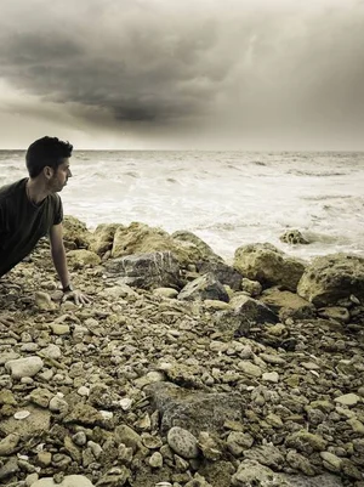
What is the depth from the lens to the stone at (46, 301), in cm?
340.8
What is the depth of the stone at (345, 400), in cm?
248.6
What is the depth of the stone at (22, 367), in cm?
235.7
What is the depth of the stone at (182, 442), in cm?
186.8
